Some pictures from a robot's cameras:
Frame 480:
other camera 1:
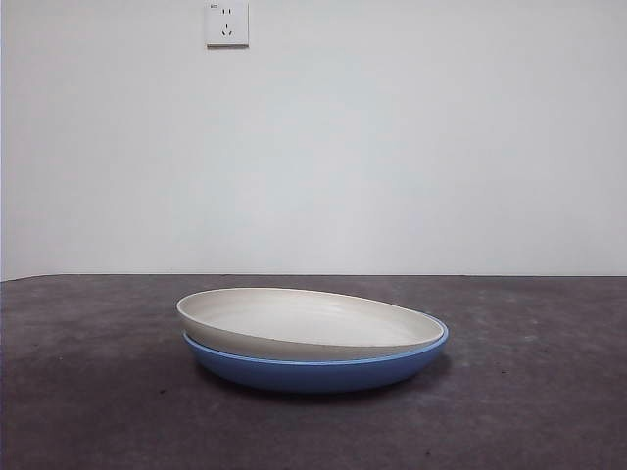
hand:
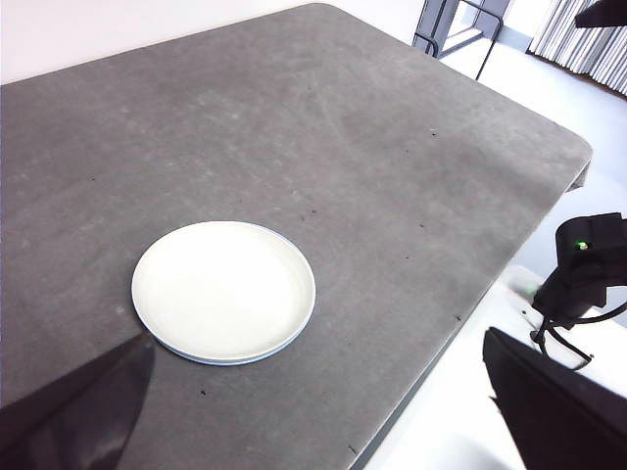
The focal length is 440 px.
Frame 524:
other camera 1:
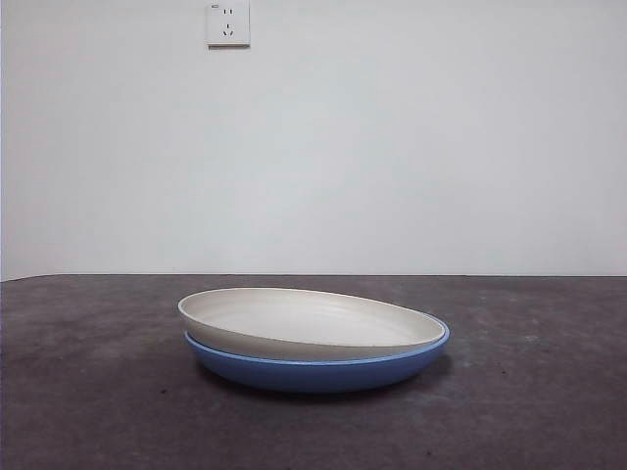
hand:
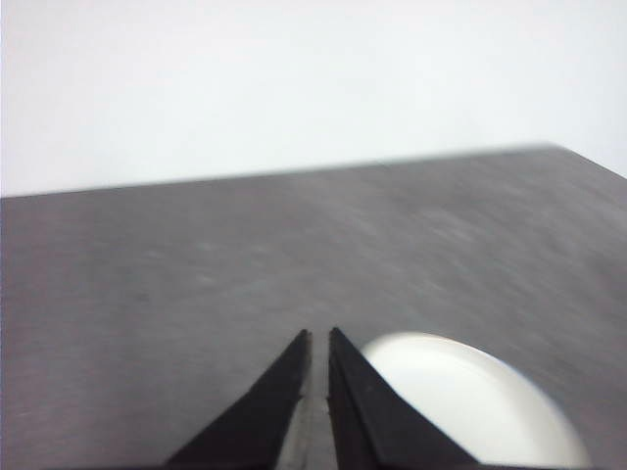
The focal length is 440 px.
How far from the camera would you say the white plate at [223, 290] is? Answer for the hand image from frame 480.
~21.1 inches
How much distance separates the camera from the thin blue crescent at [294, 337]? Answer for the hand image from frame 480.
~19.9 inches
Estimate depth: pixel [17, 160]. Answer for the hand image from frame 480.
~24.5 inches
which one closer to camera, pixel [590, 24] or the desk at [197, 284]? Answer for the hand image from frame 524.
the desk at [197, 284]
